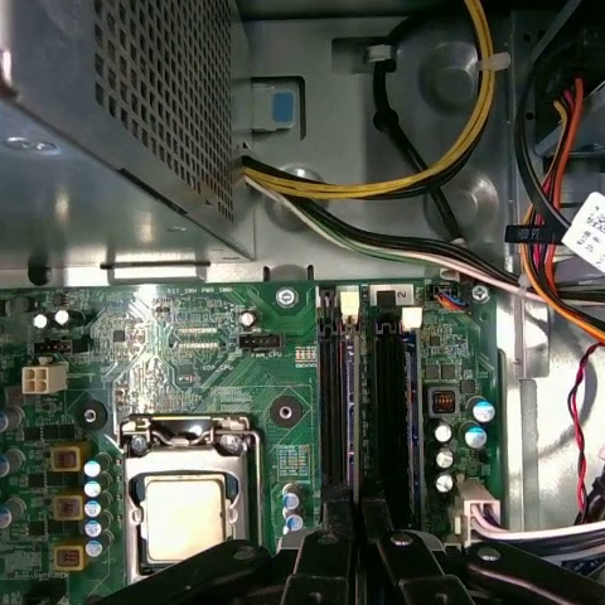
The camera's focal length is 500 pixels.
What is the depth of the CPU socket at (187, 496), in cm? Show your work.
True size ≈ 5.0 cm
Edges: (125, 500), (261, 493)
Size in pixels = sqrt((261 - 125)^2 + (500 - 493)^2) = 136 px
Depth = focal length * true size / size in pixels = 500 * 5.0 / 136 = 18.4 cm
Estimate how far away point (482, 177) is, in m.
0.199
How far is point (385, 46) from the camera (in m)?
0.196
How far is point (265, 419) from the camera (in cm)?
18.9
